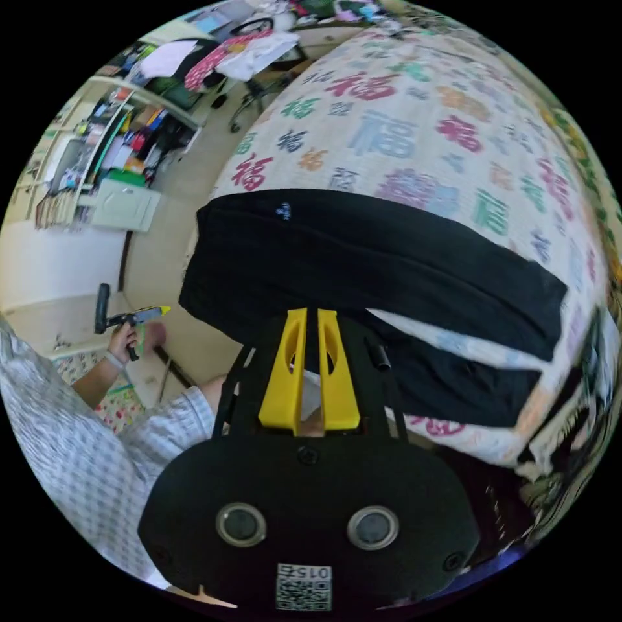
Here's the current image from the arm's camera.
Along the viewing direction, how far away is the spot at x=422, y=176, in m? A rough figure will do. That's 0.20 metres.
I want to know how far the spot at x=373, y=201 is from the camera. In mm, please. Roughly 216 millimetres.
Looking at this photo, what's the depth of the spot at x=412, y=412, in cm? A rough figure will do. About 25 centimetres from the camera.
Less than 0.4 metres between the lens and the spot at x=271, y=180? Yes
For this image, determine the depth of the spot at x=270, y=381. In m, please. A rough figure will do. Maybe 0.07 metres.
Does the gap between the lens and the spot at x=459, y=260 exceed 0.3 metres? No
